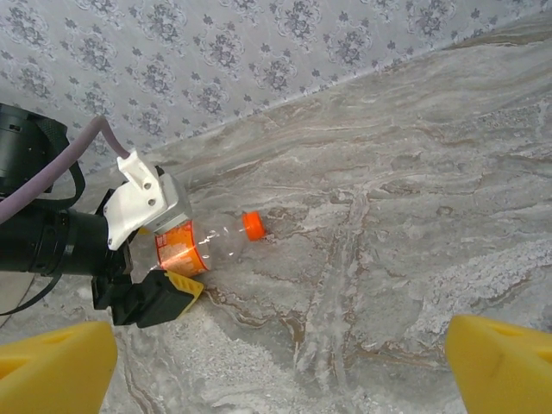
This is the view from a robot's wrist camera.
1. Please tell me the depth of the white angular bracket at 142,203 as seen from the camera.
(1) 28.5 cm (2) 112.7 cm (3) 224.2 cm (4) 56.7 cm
(1)
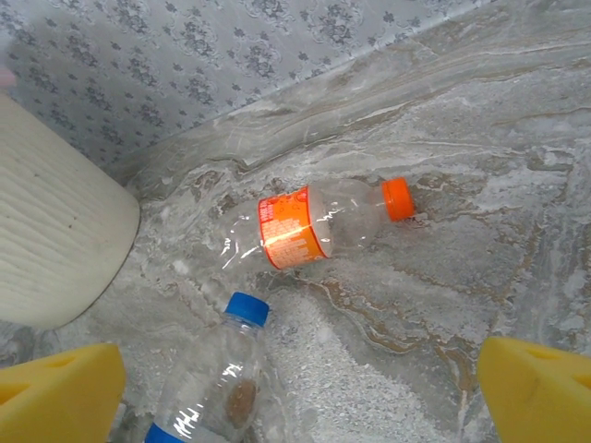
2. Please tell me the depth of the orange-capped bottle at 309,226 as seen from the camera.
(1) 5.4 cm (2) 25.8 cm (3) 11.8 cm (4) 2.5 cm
(2)
